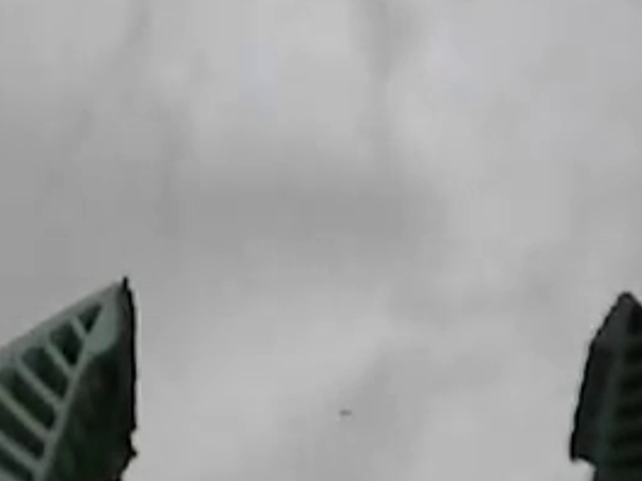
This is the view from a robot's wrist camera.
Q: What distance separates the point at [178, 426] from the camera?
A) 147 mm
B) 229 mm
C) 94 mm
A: A) 147 mm
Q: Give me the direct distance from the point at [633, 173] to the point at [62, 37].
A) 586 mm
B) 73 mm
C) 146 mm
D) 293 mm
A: B) 73 mm
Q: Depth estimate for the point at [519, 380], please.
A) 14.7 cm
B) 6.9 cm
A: A) 14.7 cm
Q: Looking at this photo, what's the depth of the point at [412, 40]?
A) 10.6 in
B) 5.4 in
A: B) 5.4 in
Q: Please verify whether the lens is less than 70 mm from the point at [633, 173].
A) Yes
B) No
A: B) No
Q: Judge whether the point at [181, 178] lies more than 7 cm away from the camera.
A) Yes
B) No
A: A) Yes
